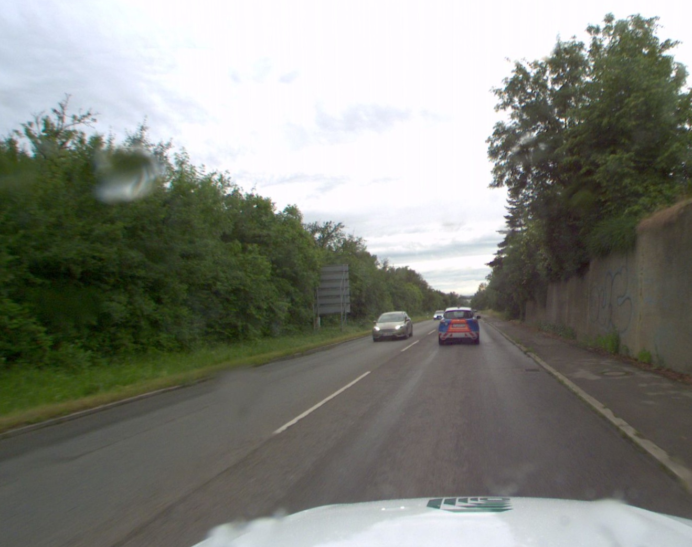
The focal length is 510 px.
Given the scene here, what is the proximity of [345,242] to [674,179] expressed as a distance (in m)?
36.9

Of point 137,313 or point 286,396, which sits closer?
point 286,396

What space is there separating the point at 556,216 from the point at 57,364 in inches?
615

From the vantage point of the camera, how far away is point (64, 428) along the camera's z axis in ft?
27.9

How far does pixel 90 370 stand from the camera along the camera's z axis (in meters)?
14.8

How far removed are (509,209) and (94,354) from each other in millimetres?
40483

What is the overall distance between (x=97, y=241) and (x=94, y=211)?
2.54 m

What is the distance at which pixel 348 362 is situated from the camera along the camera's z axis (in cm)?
1504

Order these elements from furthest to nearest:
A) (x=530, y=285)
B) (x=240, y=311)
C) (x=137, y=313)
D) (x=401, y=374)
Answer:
1. (x=530, y=285)
2. (x=240, y=311)
3. (x=137, y=313)
4. (x=401, y=374)

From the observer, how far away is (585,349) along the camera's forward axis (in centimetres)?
1441

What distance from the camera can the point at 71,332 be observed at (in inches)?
642

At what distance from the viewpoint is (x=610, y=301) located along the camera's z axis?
43.9ft

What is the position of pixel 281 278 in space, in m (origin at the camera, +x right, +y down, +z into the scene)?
(-3.30, 0.34, 30.86)

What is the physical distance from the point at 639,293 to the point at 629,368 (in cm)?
218

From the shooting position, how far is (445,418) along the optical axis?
22.2 ft

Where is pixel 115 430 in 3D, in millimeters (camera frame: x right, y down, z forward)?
(-3099, 2218, 8006)

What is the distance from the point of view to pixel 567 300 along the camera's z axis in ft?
64.9

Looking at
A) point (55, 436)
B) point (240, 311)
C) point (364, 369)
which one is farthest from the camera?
point (240, 311)

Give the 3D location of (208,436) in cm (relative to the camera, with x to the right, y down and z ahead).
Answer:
(-161, 202, 680)

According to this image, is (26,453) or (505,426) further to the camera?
(26,453)

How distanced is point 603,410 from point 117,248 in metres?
14.6

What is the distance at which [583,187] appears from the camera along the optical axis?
14.4 m

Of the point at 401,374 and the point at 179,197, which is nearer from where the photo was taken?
the point at 401,374
